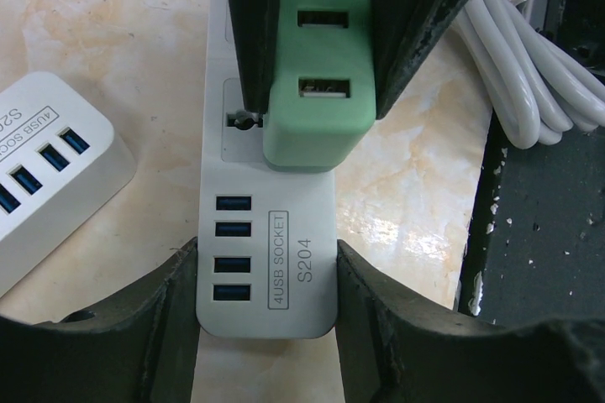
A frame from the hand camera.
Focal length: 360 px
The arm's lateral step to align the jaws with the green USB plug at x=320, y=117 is 12 millimetres to the right.
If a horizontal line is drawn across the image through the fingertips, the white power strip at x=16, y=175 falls above it.
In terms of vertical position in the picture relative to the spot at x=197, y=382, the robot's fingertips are further up.
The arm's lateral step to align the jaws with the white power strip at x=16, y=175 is 92 millimetres to the left.
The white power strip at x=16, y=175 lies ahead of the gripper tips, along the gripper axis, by 10 millimetres.
